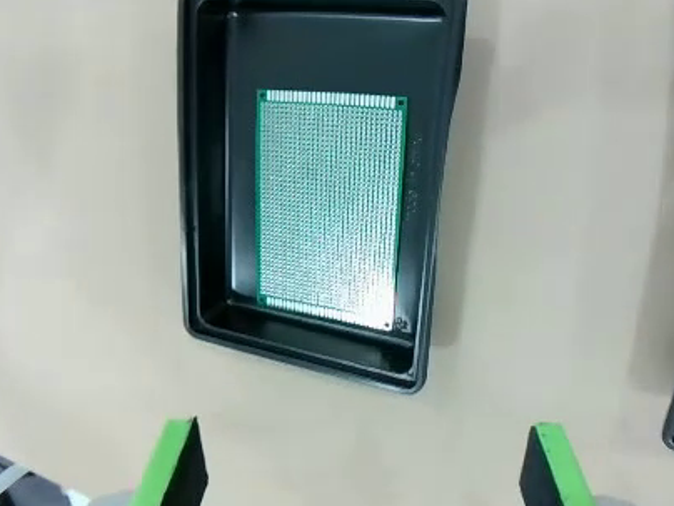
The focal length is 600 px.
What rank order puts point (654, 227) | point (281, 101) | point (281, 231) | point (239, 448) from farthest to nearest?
1. point (239, 448)
2. point (281, 231)
3. point (281, 101)
4. point (654, 227)

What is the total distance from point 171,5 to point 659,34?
9.84 inches

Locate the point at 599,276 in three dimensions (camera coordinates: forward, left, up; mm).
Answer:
(262, -123, -11)

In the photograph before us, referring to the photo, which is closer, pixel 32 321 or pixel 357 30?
pixel 357 30

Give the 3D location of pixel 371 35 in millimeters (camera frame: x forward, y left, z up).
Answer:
(268, -16, 102)

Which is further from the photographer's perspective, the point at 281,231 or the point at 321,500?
the point at 321,500

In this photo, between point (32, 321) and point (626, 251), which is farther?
point (32, 321)

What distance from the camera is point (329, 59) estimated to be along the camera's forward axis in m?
0.280

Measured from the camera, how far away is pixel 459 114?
10.48 inches

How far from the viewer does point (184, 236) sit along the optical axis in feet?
1.013

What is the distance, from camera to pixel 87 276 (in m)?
0.386

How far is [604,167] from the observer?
0.248m

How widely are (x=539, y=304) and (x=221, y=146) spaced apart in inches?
7.19

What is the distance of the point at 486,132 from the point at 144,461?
0.341 metres

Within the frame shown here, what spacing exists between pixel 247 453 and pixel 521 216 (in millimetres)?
234

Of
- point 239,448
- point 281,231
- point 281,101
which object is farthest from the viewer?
point 239,448

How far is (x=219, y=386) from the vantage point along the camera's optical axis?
0.368 metres

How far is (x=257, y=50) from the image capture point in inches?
11.51

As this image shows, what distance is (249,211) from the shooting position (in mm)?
321

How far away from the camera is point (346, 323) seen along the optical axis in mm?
319

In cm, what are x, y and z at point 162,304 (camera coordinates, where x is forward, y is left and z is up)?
(36.6, 11.0, -3.2)

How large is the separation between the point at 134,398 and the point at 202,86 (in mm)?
234

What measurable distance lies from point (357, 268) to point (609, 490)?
0.613ft
